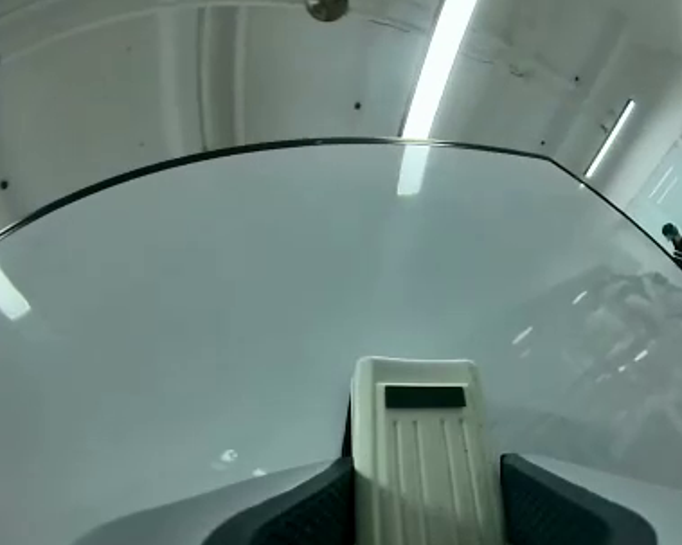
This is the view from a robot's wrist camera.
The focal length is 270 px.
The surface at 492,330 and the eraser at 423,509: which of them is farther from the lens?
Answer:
The surface at 492,330 is farther.
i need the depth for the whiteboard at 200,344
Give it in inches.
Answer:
About 5.9 inches from the camera.
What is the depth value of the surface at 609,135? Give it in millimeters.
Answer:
2818 millimeters or so.
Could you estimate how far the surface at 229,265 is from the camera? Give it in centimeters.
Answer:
19.7 centimeters.
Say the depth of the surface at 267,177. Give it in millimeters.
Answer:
Around 295 millimeters.
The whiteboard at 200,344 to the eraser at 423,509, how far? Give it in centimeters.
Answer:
approx 14.0 centimeters
